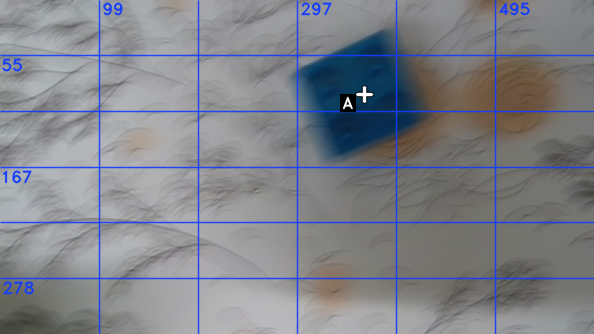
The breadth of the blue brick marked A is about 3.2 centimetres.
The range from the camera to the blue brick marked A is 14.7 centimetres.
